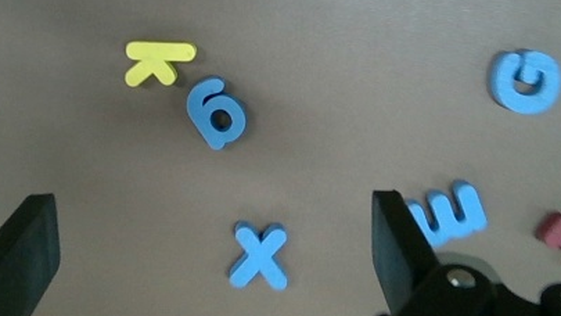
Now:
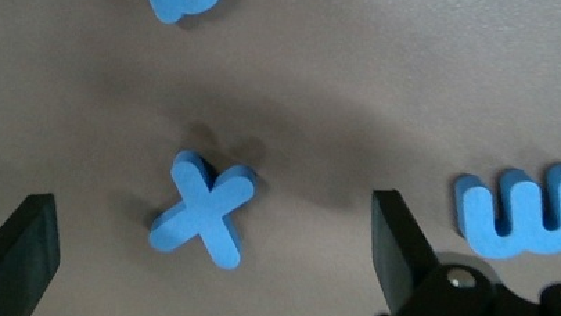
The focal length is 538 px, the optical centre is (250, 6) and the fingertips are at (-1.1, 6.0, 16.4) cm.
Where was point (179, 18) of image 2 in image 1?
[223, 145]
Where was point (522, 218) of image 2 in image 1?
[443, 217]
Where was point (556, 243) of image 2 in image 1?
[466, 228]
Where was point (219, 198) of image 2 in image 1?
[267, 246]
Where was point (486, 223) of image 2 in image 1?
[424, 225]
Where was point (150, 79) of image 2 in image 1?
[211, 183]
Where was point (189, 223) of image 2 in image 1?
[252, 266]
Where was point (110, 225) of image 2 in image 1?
[202, 279]
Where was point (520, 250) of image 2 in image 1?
[447, 237]
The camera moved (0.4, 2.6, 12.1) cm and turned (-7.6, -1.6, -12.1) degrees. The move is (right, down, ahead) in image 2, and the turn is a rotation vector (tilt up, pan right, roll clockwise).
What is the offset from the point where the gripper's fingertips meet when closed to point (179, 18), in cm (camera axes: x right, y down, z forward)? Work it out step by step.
Match in image 1: (223, 145)
Lens distortion: small
Corrected for the turn = (223, 145) rotated by (7.6, 1.6, 12.1) degrees = (218, 64)
Disparity in y = 64 − 18 = 46 px
Pixels from centre = 64 − 6 = 58 px
Depth = (focal length × move down − pixels from centre × move ahead) ÷ disparity = (538 × 2.6 − 58 × 12.1) ÷ 46 = (1398.8 − 701.8) ÷ 46 = 697 ÷ 46 = 15.2 cm
Right of the camera = (x − centre x) × depth ÷ focal length = (179 − 250) × 15.2 ÷ 538 = -2.0 cm
Down from the camera = (y − centre y) × depth ÷ focal length = (18 − 6) × 15.2 ÷ 538 = 0.3 cm
From the fingertips = (right, down, depth) − fingertips = (-2.0, 0.3, 15.2) − (-1.1, 6.0, 16.4) = (-0.9, -5.7, -1.2) cm
Between the fingers? no
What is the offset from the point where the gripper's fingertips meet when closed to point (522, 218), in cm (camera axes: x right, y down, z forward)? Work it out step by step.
Match in image 1: (443, 217)
Lens distortion: small
Corrected for the turn = (443, 217) rotated by (7.6, 1.6, 12.1) degrees = (411, 176)
Disparity in x = 411 − 522 = -111 px
Pixels from centre = 411 − 250 = 161 px
Depth = (focal length × move right − pixels from centre × move ahead) ÷ disparity = (538 × 0.4 − 161 × 12.1) ÷ (-111) = (215.2 − 1948.1) ÷ (-111) = -1732.9 ÷ (-111) = 15.6 cm
Right of the camera = (x − centre x) × depth ÷ focal length = (522 − 250) × 15.6 ÷ 538 = 7.9 cm
Down from the camera = (y − centre y) × depth ÷ focal length = (218 − 6) × 15.6 ÷ 538 = 6.1 cm
From the fingertips = (right, down, depth) − fingertips = (7.9, 6.1, 15.6) − (-1.1, 6.0, 16.4) = (9.0, 0.1, -0.8) cm
Between the fingers? no
